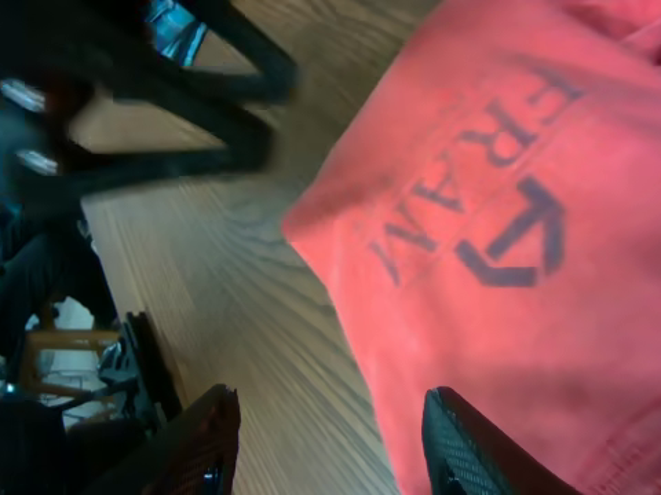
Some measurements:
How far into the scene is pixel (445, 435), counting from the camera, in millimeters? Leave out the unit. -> 79
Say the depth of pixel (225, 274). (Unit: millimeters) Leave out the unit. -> 376
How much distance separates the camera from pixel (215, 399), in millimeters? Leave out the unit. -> 83
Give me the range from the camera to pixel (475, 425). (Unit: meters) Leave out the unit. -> 0.072
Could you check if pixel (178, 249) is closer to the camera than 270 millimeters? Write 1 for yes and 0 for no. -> 0
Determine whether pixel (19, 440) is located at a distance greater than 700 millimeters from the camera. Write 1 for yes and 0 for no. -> 0
